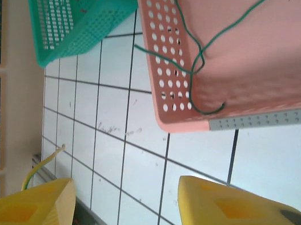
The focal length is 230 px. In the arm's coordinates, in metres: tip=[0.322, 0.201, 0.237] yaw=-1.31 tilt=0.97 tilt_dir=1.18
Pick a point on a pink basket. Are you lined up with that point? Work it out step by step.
Pink basket: at (235, 35)
Where the gripper would land if it went straight down: (284, 142)
Gap right in the picture ≈ -0.039 m
Gap up in the picture ≈ 0.126 m
Picture right, in the arm's axes = (cos(yaw), sin(yaw)) = (cos(-1.31), sin(-1.31)) = (0.258, -0.966)
Picture up, in the arm's axes = (-sin(yaw), cos(yaw)) = (0.966, 0.258)
Move = gap right × picture right + gap up × picture up = -0.039 × (0.258, -0.966) + 0.126 × (0.966, 0.258) = (0.112, 0.070) m
Goal = tip + move = (0.322, 0.201) + (0.112, 0.070) = (0.434, 0.271) m
Distance to move = √(0.112² + 0.070²) = 0.132 m
Lined up (within 0.02 m)? 0.132 ≥ 0.02, so no
